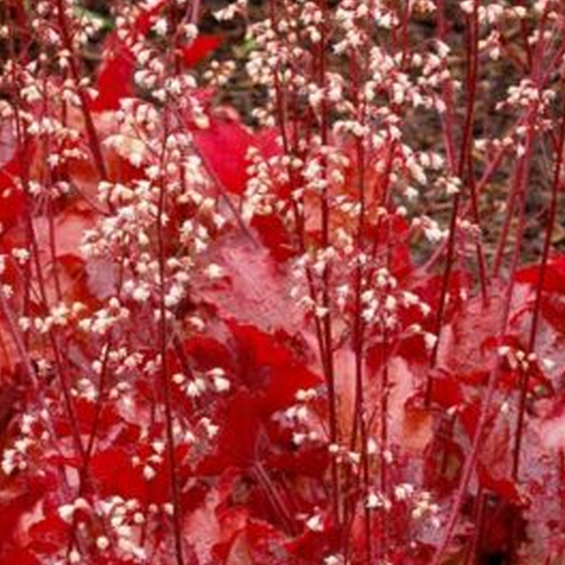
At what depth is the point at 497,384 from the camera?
2944 mm

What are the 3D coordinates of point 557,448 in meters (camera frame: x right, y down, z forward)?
(0.39, 0.24, 2.86)

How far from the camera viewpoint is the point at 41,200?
319 cm

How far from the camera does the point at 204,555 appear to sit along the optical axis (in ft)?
8.71

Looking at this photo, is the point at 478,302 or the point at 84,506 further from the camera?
the point at 478,302

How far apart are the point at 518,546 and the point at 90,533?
649mm

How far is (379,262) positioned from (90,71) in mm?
2603

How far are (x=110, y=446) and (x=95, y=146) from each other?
473mm

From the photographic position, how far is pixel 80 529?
241 centimetres

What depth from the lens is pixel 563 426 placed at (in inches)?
116

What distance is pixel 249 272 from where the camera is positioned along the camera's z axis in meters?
2.92

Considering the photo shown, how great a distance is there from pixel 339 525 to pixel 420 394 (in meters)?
0.37

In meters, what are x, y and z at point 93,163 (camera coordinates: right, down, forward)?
(-0.33, -0.21, 3.49)

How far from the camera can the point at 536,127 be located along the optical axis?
262 cm

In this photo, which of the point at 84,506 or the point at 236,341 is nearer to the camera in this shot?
the point at 84,506

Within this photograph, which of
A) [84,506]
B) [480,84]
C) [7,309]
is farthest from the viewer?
[480,84]

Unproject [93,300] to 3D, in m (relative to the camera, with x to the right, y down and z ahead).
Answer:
(-0.31, 0.03, 3.29)

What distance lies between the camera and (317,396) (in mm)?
2666

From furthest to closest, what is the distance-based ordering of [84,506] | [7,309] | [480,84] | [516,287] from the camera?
[480,84], [516,287], [7,309], [84,506]

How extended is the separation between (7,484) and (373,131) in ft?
3.63

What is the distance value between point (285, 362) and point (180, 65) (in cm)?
53

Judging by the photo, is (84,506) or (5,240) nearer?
(84,506)

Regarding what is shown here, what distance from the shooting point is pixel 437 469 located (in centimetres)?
301
